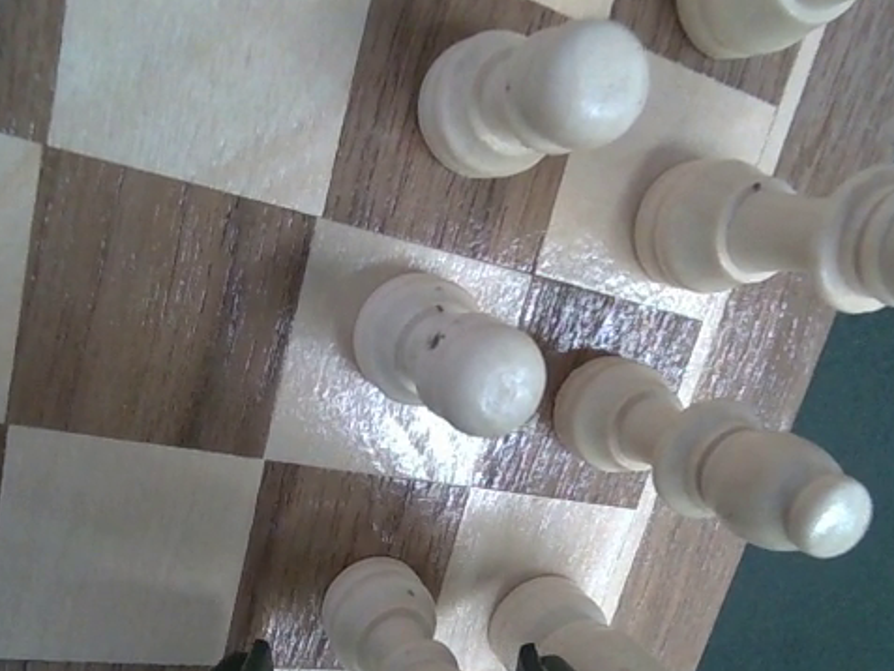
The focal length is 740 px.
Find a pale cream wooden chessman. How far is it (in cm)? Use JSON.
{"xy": [771, 484], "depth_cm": 7.2}
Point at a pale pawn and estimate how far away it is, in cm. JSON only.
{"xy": [379, 610], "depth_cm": 9.7}
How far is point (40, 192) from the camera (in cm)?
7.6
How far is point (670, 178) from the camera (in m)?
0.096
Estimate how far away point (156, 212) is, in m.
0.080
